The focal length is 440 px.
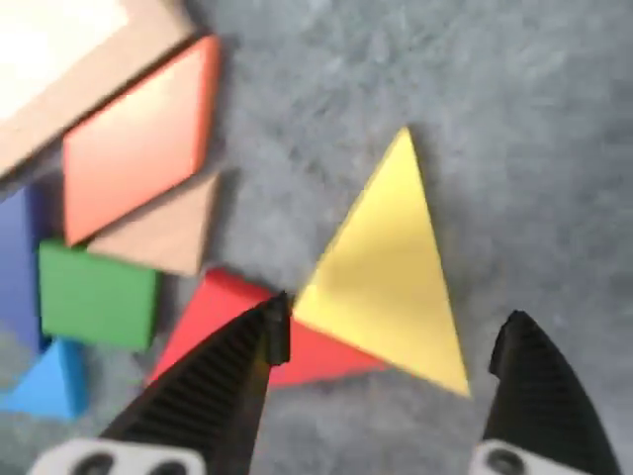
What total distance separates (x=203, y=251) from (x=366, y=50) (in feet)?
0.249

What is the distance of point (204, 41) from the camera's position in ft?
0.357

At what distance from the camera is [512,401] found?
8.9cm

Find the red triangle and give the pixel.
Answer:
[214,327]

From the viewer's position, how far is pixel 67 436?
0.612 feet

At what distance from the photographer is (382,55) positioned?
11.5cm

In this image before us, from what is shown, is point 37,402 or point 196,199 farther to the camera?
point 37,402

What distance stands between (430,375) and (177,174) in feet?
0.345

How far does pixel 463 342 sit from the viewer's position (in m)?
0.156

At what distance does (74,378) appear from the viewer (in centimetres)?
16.3

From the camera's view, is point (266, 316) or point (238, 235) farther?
point (238, 235)

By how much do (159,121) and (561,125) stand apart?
107 millimetres

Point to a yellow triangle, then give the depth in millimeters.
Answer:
(391,272), 137 millimeters

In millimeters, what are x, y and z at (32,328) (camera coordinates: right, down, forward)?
(-99, 30, 150)

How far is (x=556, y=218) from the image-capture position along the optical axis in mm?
134

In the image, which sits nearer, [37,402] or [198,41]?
[198,41]

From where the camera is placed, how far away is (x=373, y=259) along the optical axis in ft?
0.443

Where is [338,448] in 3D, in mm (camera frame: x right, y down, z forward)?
(5, 86, 182)

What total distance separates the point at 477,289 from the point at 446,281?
0.011m
